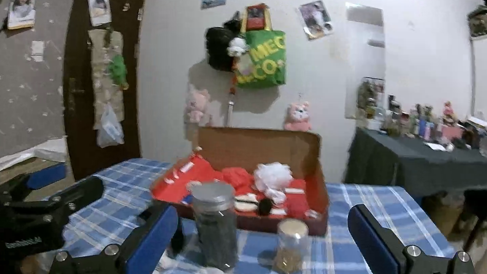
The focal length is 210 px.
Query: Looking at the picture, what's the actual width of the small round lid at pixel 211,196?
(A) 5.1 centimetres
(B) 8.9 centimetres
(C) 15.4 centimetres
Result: A
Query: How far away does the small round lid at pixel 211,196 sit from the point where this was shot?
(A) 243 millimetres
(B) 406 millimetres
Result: A
